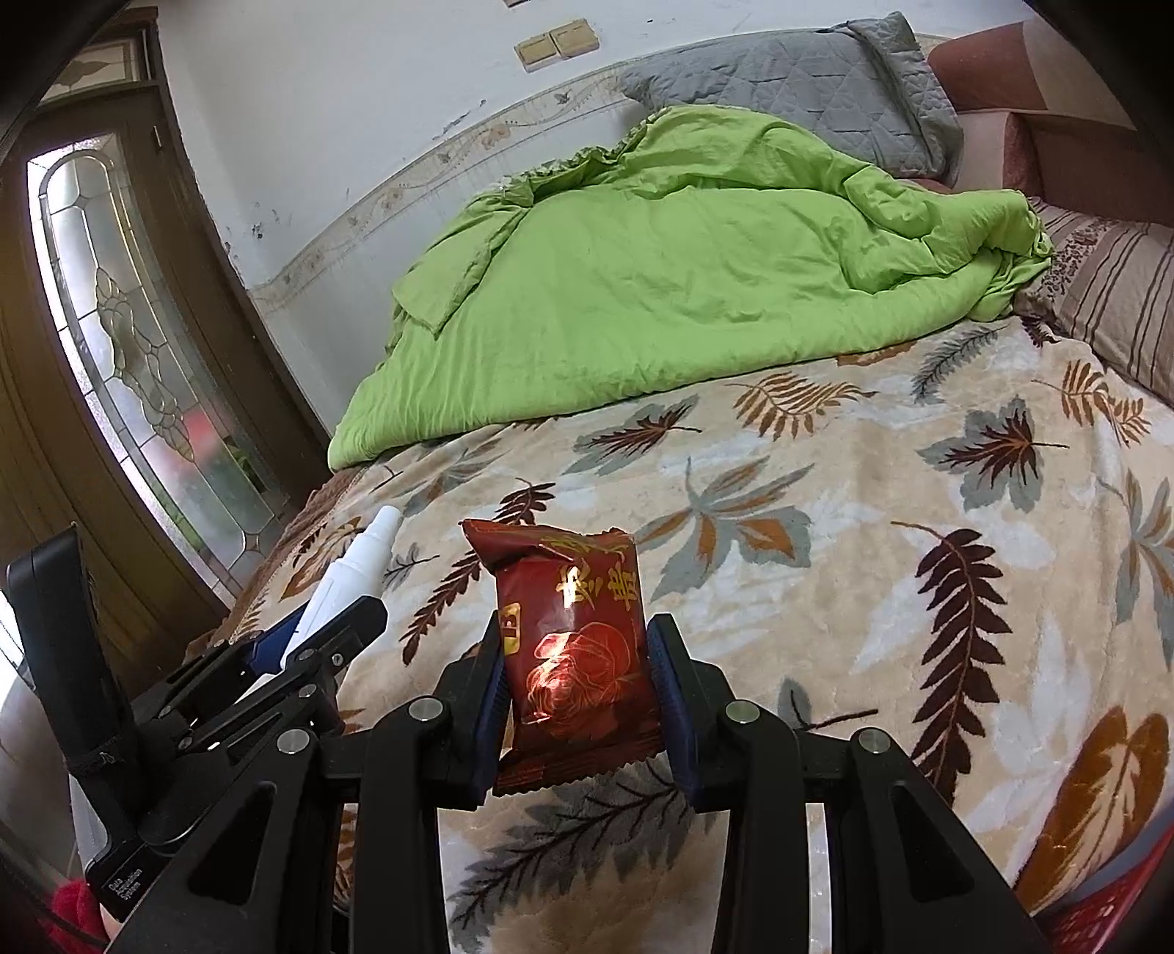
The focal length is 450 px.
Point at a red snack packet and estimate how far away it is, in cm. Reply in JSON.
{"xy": [569, 591], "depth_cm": 9.9}
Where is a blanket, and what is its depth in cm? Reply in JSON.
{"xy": [927, 541], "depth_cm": 22.0}
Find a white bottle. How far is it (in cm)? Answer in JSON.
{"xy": [356, 574], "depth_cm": 18.7}
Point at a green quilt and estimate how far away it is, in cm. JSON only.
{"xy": [719, 243], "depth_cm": 55.8}
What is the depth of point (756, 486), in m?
0.341
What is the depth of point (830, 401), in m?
0.364
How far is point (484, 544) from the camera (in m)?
0.106
